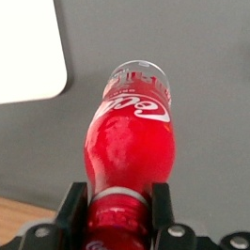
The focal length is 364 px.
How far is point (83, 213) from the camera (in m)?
0.138
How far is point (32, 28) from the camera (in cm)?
50.9
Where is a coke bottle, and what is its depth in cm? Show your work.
Position in the image: (128, 146)
Edge pixels: (85, 170), (171, 170)
Span in pixels = 171 - 85 = 86 px
Actual span ≈ 4.2 cm
Distance from the camera = focal length * actual span / span in pixels = 364 * 4.2 / 86 = 17.8 cm
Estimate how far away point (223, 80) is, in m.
0.530
